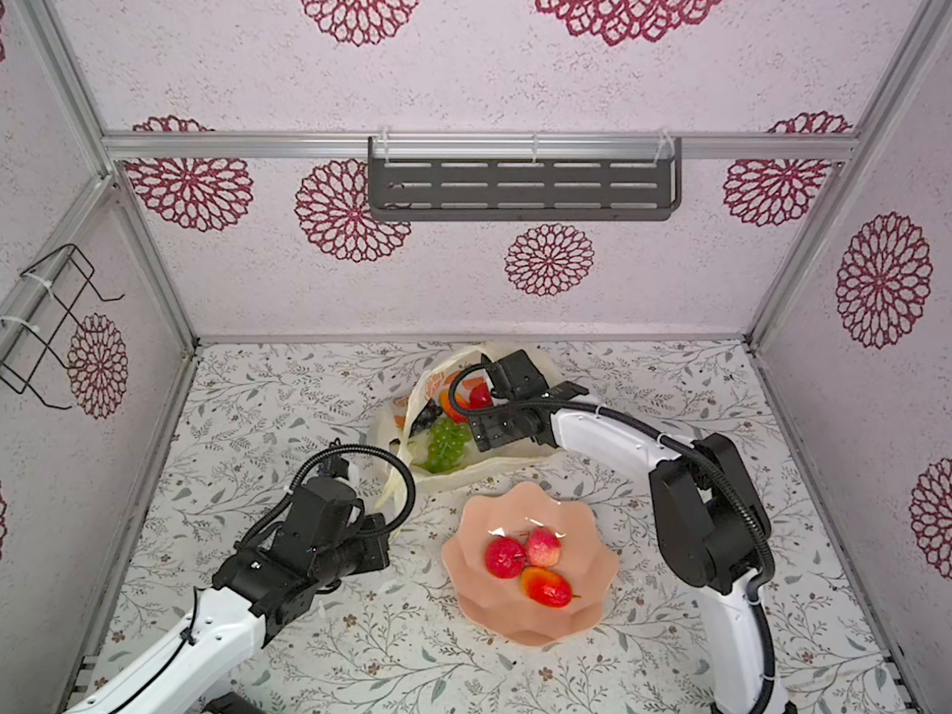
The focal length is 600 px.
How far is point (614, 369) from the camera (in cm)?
119.8
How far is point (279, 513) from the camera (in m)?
0.633
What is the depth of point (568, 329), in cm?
127.9
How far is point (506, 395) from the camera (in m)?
0.816
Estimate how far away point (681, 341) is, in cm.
124.2
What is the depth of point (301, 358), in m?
1.207
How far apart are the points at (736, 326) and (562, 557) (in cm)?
68.6
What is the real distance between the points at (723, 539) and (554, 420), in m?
0.232
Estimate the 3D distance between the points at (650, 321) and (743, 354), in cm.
19.3
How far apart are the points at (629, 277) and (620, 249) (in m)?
0.079
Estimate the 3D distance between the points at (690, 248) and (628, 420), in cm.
60.0
